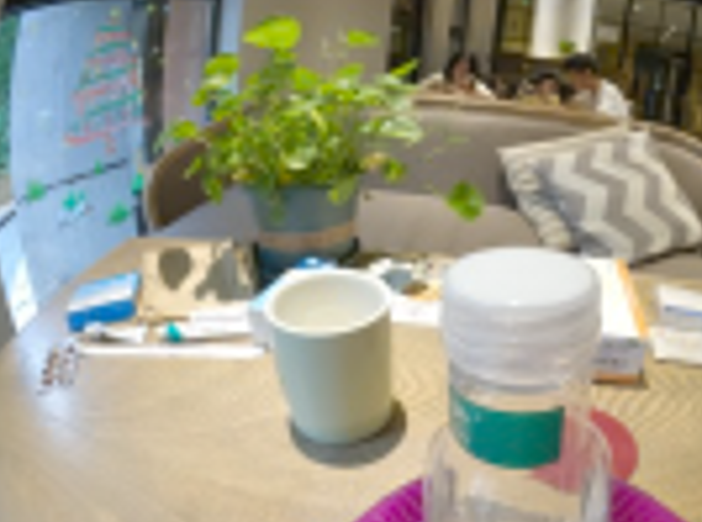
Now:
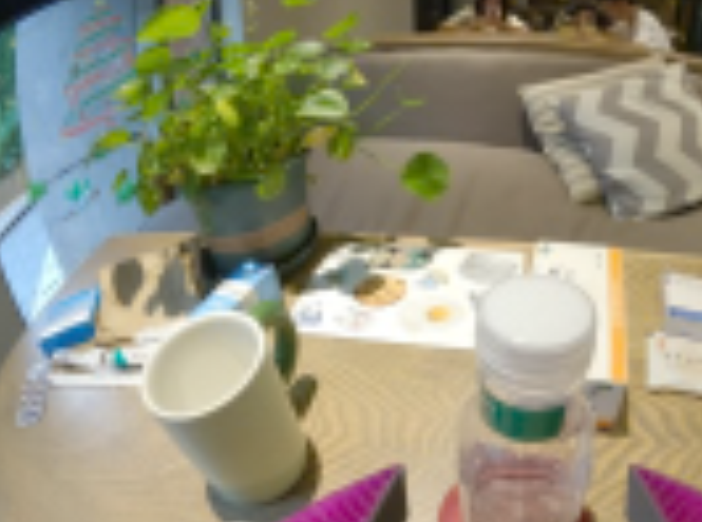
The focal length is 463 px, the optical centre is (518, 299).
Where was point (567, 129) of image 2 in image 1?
[543, 187]
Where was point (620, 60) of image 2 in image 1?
[590, 126]
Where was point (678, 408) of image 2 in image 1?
[680, 372]
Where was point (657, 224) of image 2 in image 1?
hidden
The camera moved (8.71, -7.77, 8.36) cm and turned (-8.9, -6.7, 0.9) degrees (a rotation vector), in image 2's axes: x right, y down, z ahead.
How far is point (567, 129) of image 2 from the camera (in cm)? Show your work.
In image 1: (543, 187)
Lens distortion: too large to triangulate
Depth ~ 111.7 cm
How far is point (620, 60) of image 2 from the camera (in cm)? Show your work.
In image 1: (590, 126)
Lens distortion: too large to triangulate
Depth ~ 119.4 cm
